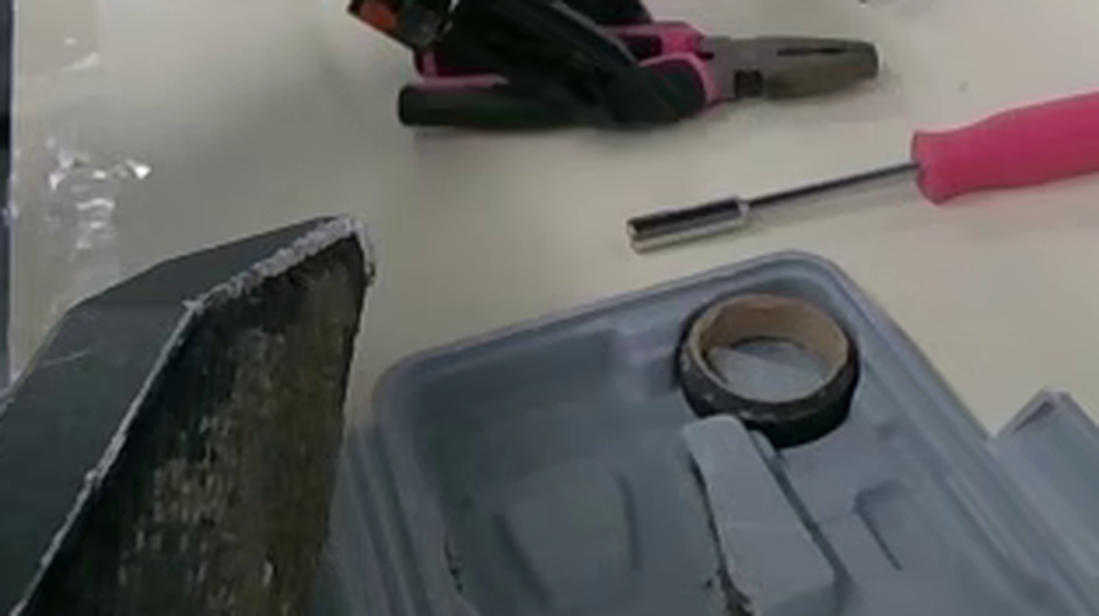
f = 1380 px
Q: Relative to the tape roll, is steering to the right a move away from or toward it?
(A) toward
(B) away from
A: (A)
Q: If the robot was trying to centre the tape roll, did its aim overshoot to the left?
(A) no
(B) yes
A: (B)
